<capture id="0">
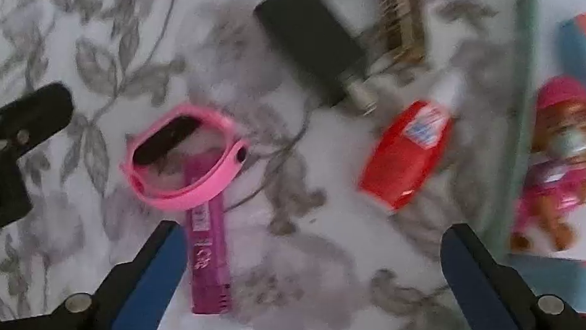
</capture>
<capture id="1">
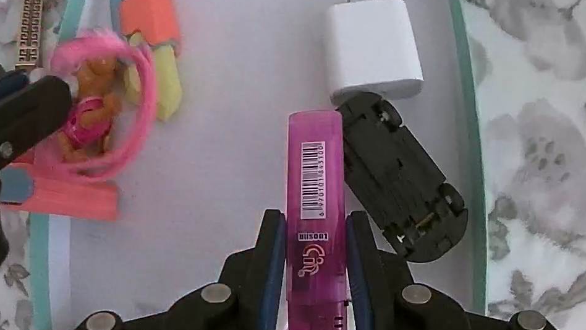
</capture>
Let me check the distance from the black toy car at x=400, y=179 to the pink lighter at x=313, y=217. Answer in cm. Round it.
A straight line from the black toy car at x=400, y=179 to the pink lighter at x=313, y=217 would be 5 cm long.
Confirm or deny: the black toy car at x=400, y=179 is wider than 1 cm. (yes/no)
yes
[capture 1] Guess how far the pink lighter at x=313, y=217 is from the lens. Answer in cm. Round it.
The pink lighter at x=313, y=217 has a depth from the camera of 12 cm.
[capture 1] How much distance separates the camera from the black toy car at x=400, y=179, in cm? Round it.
The camera is separated from the black toy car at x=400, y=179 by 15 cm.
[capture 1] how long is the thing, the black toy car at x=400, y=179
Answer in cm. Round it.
The maximum extent of the black toy car at x=400, y=179 is roughly 8 cm.
